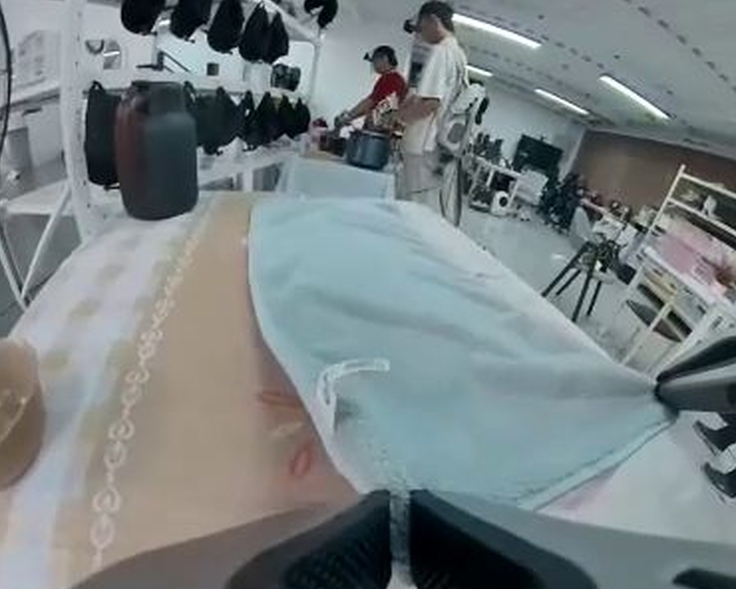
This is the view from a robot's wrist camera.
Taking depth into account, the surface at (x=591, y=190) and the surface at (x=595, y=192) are 0.3 ft apart.
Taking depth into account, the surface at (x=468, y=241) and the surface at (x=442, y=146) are 4.2 ft apart.
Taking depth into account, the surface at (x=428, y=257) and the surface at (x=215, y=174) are 4.0 ft apart.
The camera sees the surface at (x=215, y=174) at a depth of 4.2 ft.
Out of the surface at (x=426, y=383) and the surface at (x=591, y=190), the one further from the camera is the surface at (x=591, y=190).
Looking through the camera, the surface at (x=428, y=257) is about 1.5 ft away.
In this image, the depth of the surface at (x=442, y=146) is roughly 5.4 ft.
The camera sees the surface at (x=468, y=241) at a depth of 2.0 ft.
